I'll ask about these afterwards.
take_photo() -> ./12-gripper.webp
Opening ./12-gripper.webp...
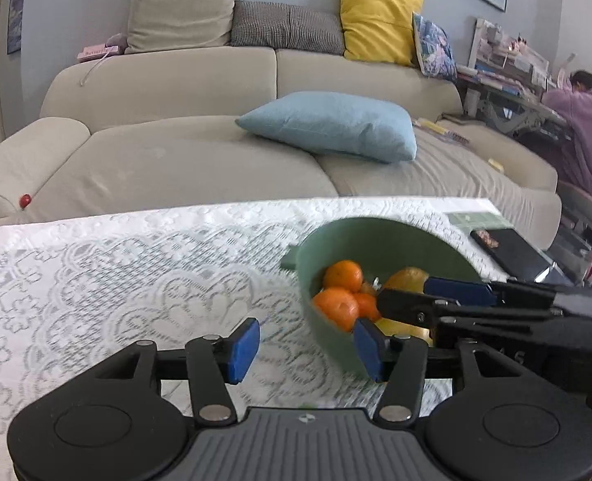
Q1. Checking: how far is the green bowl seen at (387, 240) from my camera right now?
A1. 36 cm.

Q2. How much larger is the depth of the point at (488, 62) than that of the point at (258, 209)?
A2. 85 cm.

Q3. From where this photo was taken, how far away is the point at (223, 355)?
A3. 10 cm.

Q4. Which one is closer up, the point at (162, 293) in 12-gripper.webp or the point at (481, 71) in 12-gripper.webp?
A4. The point at (162, 293) in 12-gripper.webp.

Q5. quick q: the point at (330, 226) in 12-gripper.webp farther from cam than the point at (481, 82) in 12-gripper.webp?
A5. Nope.

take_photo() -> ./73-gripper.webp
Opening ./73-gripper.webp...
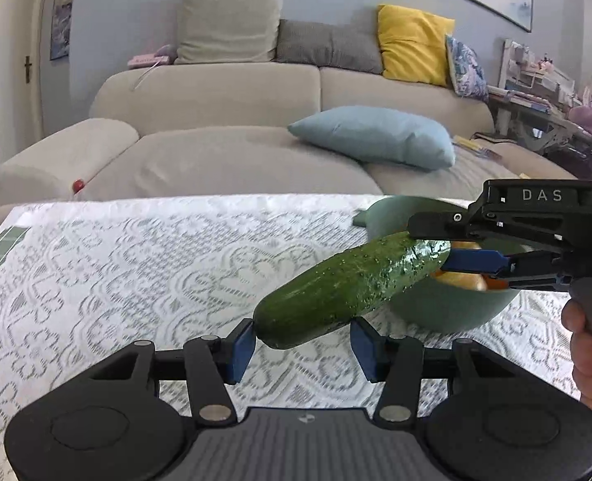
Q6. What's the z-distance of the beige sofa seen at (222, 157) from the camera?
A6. 71 cm.

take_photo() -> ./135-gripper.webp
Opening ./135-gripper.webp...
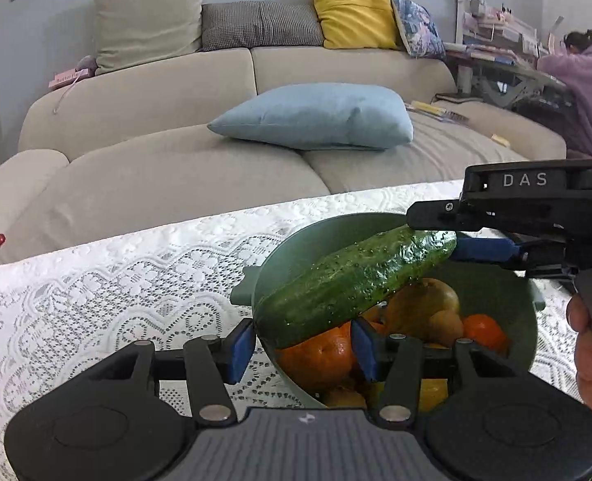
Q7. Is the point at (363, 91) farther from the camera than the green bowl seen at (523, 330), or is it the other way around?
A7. The point at (363, 91).

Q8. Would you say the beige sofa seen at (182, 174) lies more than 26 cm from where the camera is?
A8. Yep.

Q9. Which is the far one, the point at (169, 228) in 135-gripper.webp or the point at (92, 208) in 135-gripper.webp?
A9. The point at (92, 208) in 135-gripper.webp.

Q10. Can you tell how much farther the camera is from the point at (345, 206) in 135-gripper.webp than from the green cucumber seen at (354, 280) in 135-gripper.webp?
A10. 31 cm.

